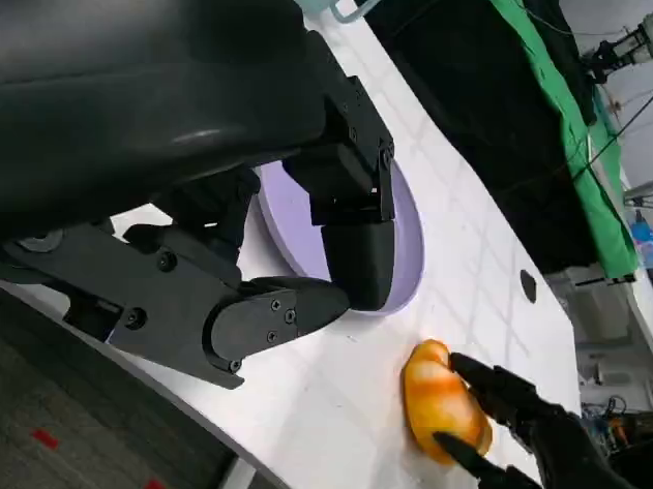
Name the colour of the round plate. Light purple
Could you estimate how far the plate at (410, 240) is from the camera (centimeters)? 41.8 cm
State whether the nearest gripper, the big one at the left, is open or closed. Its fingertips are together or nearly so, so it looks closed.
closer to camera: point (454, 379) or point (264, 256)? point (264, 256)
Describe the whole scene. A large black gripper reaches over a white table with a round purple plate on it. Nearby, a second black gripper has its fingers at a golden-brown piece of bread. Black and green fabric and some equipment can be seen in the background.
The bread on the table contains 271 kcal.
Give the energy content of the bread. 271 kcal
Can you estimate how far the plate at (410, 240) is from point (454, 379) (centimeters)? 14.3 cm
